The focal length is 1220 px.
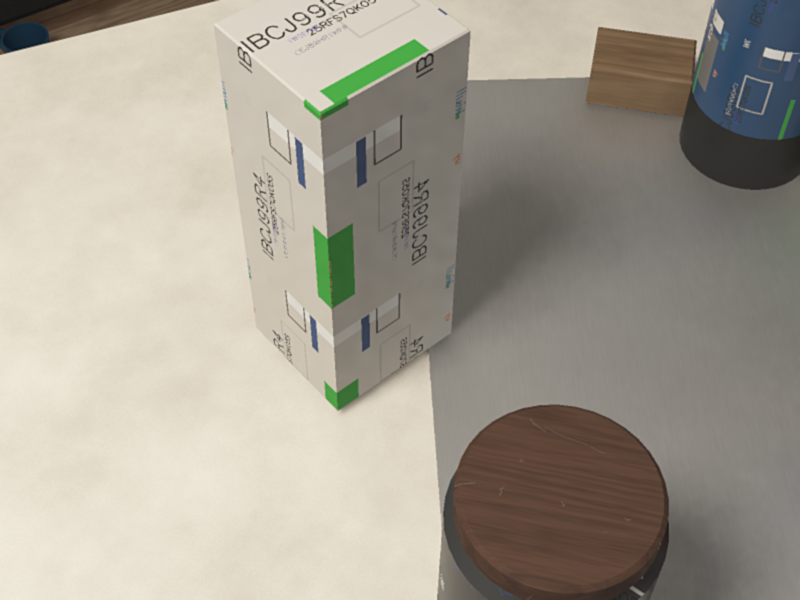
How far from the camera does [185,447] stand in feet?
1.95

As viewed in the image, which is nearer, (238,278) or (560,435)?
(560,435)

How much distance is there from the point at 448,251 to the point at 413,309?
34 mm

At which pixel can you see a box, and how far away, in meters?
[347, 178], 0.485 meters

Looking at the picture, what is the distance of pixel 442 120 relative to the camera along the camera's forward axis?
50.5 cm

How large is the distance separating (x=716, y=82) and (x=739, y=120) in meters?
0.02

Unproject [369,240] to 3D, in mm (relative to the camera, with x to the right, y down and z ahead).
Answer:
(-13, -26, 524)

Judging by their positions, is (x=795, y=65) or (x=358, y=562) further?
(x=795, y=65)

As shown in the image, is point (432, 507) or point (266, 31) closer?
point (266, 31)

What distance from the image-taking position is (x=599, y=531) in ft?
1.37

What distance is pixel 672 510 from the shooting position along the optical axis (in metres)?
0.57

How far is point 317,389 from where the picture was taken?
1.998 feet

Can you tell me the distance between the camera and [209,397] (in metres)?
0.61

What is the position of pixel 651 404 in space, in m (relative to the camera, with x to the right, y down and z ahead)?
(0.126, 0.052, 0.607)

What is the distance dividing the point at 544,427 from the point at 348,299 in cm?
13.3

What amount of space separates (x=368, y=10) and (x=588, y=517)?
0.708 ft

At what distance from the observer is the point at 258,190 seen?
1.750 ft

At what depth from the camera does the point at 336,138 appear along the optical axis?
0.46 meters
